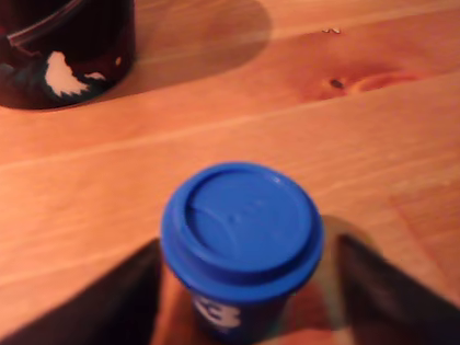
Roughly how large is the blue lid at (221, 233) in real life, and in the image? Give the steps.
True size ≈ 3.5 cm
Opposite edges: (162, 233), (322, 233)
Size in the image = 322 - 162 = 160 px
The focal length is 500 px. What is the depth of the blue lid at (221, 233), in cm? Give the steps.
Depth = focal length * true size / size in the image = 500 * 3.5 / 160 = 10.9 cm
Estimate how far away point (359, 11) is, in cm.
25.0
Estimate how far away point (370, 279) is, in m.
0.104
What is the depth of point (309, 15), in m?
0.246
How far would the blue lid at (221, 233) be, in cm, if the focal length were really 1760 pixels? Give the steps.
Depth = focal length * true size / size in the image = 1760 * 3.5 / 160 = 38.5 cm
